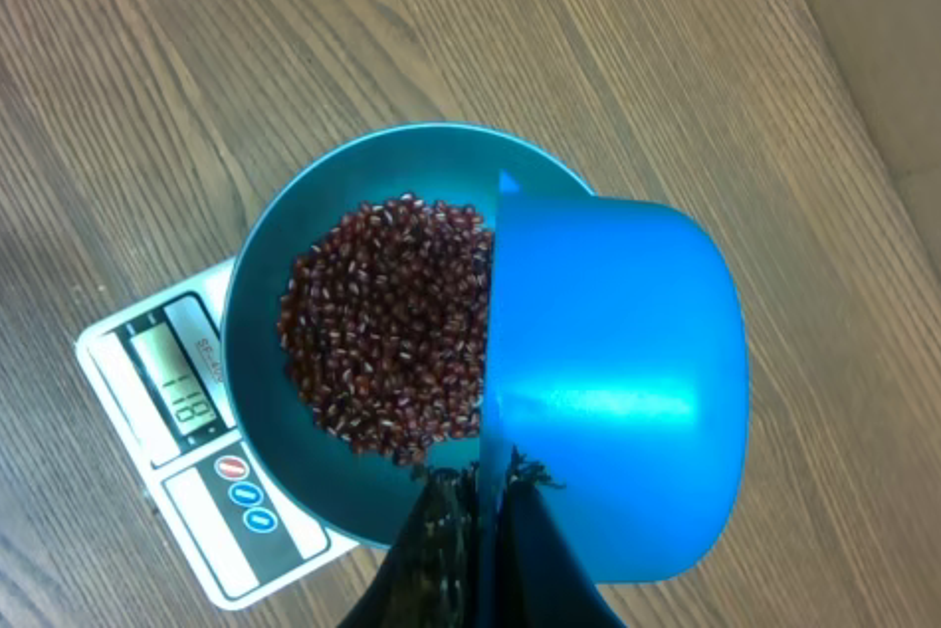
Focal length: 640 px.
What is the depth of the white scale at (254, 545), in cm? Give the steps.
Real size ≈ 15.1 cm
Edge pixels: (149, 297), (286, 583)
Size in the image = sqrt((286 - 149)^2 + (583 - 297)^2) = 317 px
Depth = focal length * real size / size in the image = 640 * 15.1 / 317 = 30.5 cm
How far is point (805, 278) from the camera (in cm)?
41.2
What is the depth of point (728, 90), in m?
0.408
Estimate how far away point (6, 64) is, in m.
0.307
